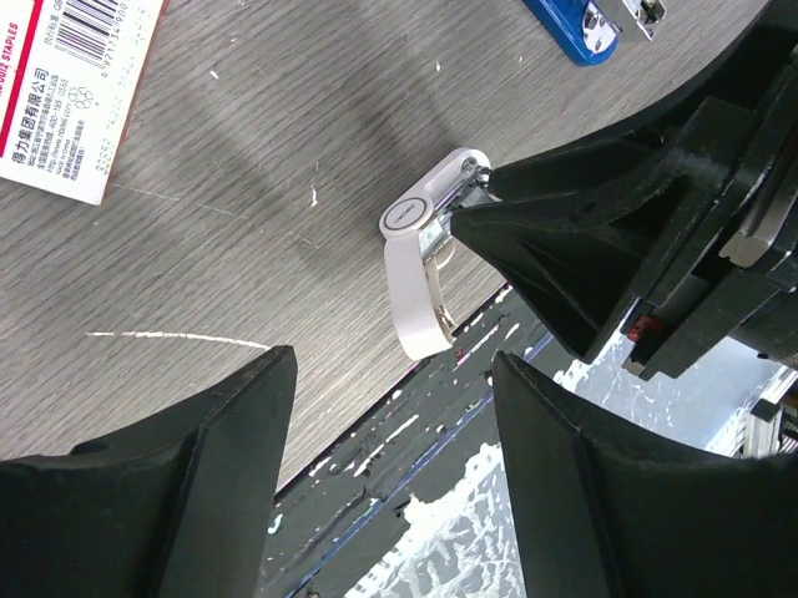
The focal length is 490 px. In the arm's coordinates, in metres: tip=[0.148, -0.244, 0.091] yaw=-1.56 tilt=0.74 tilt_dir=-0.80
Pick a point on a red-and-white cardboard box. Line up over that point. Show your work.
Red-and-white cardboard box: pixel (72, 56)
Spot straight below the gripper: (291, 279)
Error right in the picture ≈ -0.064 m
Error up in the picture ≈ 0.083 m
Picture right, in the arm's axes = (cos(yaw), sin(yaw)) = (cos(-1.56), sin(-1.56)) = (0.011, -1.000)
Picture up, in the arm's axes = (-sin(yaw), cos(yaw)) = (1.000, 0.011)
Move = error right * picture right + error up * picture up = -0.064 * (0.011, -1.000) + 0.083 * (1.000, 0.011) = (0.082, 0.065) m
Goal = tip + move = (0.148, -0.244) + (0.082, 0.065) = (0.230, -0.179) m
Length of the move = sqrt(0.082^2 + 0.065^2) = 0.105 m
Lined up already (within 0.02 m)? 0.105 >= 0.02, so no
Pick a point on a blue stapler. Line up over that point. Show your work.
Blue stapler: pixel (589, 28)
Spot straight below the gripper: (291, 279)
Error right in the picture ≈ 0.155 m
Error up in the picture ≈ 0.106 m
Picture right, in the arm's axes = (cos(yaw), sin(yaw)) = (cos(-1.56), sin(-1.56)) = (0.011, -1.000)
Picture up, in the arm's axes = (-sin(yaw), cos(yaw)) = (1.000, 0.011)
Move = error right * picture right + error up * picture up = 0.155 * (0.011, -1.000) + 0.106 * (1.000, 0.011) = (0.108, -0.154) m
Goal = tip + move = (0.148, -0.244) + (0.108, -0.154) = (0.256, -0.398) m
Length of the move = sqrt(0.108^2 + (-0.154)^2) = 0.188 m
Lined up already (within 0.02 m)? 0.188 >= 0.02, so no
